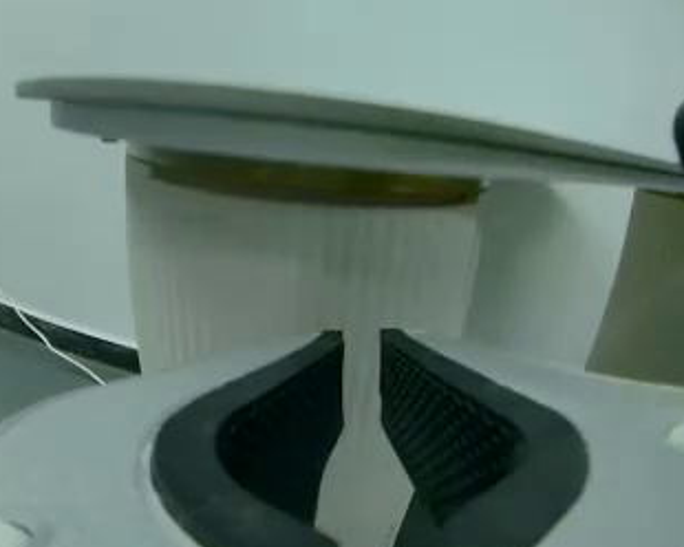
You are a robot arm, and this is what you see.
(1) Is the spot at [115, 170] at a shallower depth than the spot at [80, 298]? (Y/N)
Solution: Y
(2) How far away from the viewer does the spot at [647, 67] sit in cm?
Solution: 59.8 cm
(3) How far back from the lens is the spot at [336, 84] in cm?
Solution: 64.9 cm
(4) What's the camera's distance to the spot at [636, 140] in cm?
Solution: 68.6 cm
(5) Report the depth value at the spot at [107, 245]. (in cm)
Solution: 82.5 cm
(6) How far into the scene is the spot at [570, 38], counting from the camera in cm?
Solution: 58.2 cm
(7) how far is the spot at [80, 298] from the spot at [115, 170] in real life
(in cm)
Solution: 42.1 cm
